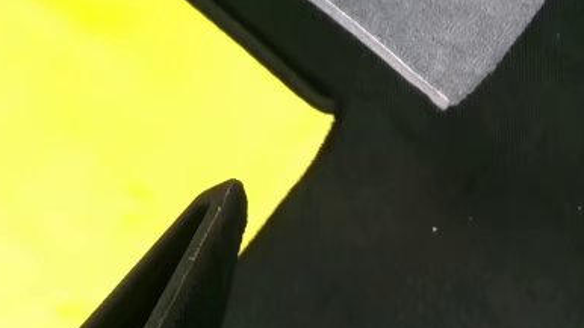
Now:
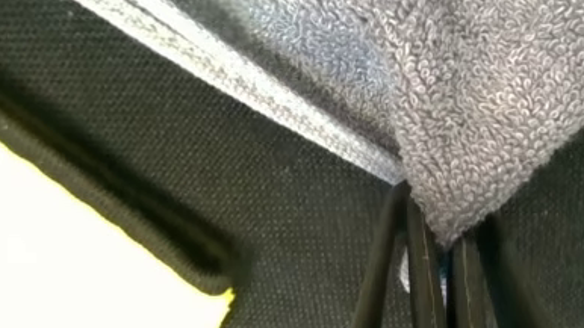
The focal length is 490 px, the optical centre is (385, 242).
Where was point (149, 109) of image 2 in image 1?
[302, 27]
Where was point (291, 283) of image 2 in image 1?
[364, 116]
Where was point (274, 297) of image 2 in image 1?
[355, 125]
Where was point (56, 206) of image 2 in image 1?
[245, 78]
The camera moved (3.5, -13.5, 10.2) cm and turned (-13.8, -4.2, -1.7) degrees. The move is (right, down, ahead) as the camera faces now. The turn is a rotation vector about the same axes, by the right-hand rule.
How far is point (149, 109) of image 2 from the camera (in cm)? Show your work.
In image 1: (302, 27)
Lens distortion: small
Corrected for the turn = (302, 27) rotated by (13.8, 4.2, 1.7) degrees = (338, -133)
Shift in y = -133 − 109 = -242 px
Pixels from centre = -133 − 242 = -375 px
Depth = (focal length × move down − pixels from centre × move ahead) ÷ shift = (490 × (-13.5) − (-375) × 10.2) ÷ (-242) = (-6615 − (-3825)) ÷ (-242) = -2790 ÷ (-242) = 11.5 cm
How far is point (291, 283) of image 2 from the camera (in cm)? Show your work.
In image 1: (364, 116)
Lens distortion: small
Corrected for the turn = (364, 116) rotated by (13.8, 4.2, 1.7) degrees = (406, -21)
Shift in y = -21 − 283 = -304 px
Pixels from centre = -21 − 242 = -263 px
Depth = (focal length × move down − pixels from centre × move ahead) ÷ shift = (490 × (-13.5) − (-263) × 10.2) ÷ (-304) = (-6615 − (-2682.6)) ÷ (-304) = -3932.4 ÷ (-304) = 12.9 cm
